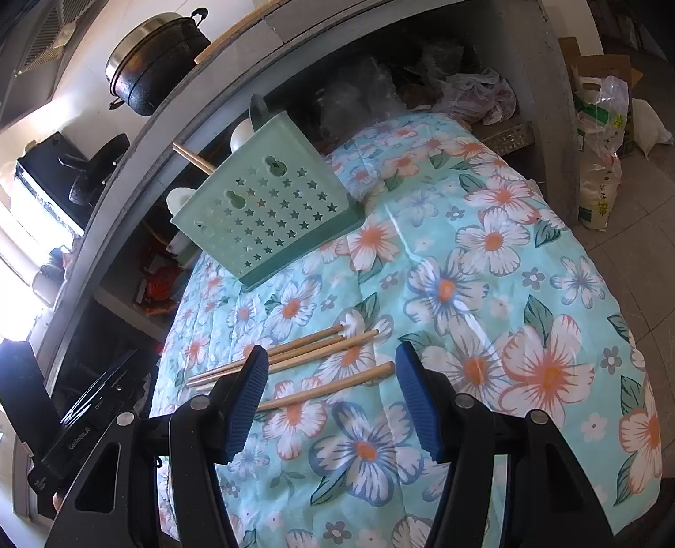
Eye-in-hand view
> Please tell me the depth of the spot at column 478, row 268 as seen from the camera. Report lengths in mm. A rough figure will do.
Approx. 186mm.
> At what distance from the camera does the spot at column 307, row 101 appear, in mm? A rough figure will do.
Approx. 753mm.
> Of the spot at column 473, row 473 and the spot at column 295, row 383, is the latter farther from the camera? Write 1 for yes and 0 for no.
1
